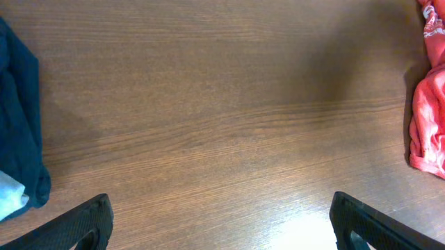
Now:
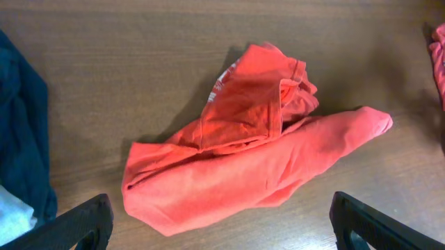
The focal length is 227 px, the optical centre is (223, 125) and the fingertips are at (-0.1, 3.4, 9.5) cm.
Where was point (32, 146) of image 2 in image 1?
[23, 124]
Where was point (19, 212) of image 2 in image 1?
[9, 189]
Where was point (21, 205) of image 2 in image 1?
[12, 183]
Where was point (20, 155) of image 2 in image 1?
[10, 133]
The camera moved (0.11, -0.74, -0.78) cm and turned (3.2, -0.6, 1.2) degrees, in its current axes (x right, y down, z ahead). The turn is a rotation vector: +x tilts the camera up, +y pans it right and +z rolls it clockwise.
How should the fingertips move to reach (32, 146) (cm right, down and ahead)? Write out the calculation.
In image 1: (23, 124)
Lens distortion: small
With the camera's turn undone = (23, 124) rotated by (-3.2, 0.6, -1.2) degrees = (27, 141)
Disparity in x = 27 - 32 = -5 px, too small to triangulate
Depth: about 24.5 cm
Right of the camera: about -20.9 cm
Down from the camera: about 2.3 cm
Offset = (right, down, depth) - fingertips = (-20.9, 2.3, 24.5) - (-0.1, 3.4, 9.5) = (-20.8, -1.1, 15.0) cm
Would the fingertips close on that exact spot? no
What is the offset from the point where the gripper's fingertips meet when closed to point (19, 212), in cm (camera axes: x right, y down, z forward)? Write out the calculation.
In image 1: (9, 189)
Lens distortion: small
With the camera's turn undone = (9, 189) rotated by (-3.2, 0.6, -1.2) degrees = (11, 207)
Disparity in x = 11 - 19 = -8 px, too small to triangulate
Depth: about 18.7 cm
Right of the camera: about -17.0 cm
Down from the camera: about 7.3 cm
Offset = (right, down, depth) - fingertips = (-17.0, 7.3, 18.7) - (-0.1, 3.4, 9.5) = (-16.9, 3.9, 9.2) cm
Would the fingertips close on that exact spot? no
